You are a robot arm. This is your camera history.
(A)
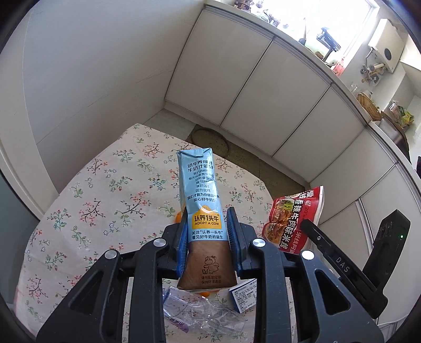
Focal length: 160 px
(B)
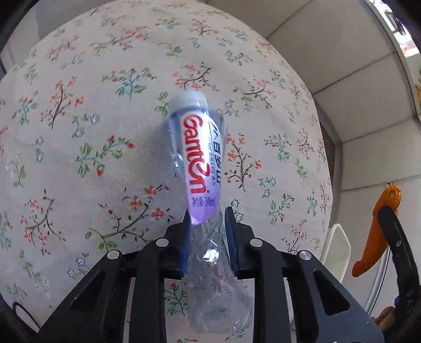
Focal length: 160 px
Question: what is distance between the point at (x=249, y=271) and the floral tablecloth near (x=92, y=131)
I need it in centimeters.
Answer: It comes to 15.3 cm.

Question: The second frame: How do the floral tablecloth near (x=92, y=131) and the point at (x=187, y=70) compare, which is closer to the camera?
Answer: Closer: the floral tablecloth near (x=92, y=131)

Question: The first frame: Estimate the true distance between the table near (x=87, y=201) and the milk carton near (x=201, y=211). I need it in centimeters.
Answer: Looks like 28.0 cm.

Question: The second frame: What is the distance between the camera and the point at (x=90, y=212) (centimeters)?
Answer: Somewhere near 10.1 cm.

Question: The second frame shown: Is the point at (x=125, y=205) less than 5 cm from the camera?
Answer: no

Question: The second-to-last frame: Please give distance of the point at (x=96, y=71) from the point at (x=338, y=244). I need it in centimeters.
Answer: Roughly 123.4 cm.

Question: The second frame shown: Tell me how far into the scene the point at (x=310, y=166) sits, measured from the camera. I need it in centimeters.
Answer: Roughly 23.5 cm.

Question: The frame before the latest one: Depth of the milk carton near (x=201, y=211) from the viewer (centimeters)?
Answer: About 10.5 cm.

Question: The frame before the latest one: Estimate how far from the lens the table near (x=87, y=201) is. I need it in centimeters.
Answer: The depth is 25.0 cm.

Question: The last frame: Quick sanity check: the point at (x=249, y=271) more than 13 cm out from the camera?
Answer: no

